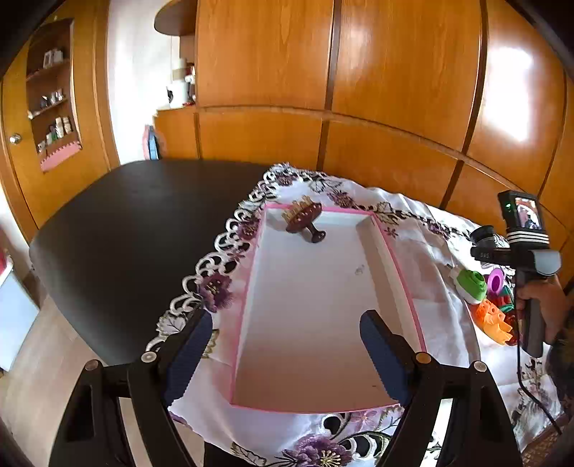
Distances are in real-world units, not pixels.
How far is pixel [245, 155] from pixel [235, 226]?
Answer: 34.5 cm.
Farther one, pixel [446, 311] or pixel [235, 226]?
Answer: Pixel [235, 226].
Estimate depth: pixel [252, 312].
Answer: 24.4 cm.
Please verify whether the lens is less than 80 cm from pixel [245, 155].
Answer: Yep.
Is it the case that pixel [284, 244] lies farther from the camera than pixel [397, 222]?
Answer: Nope.
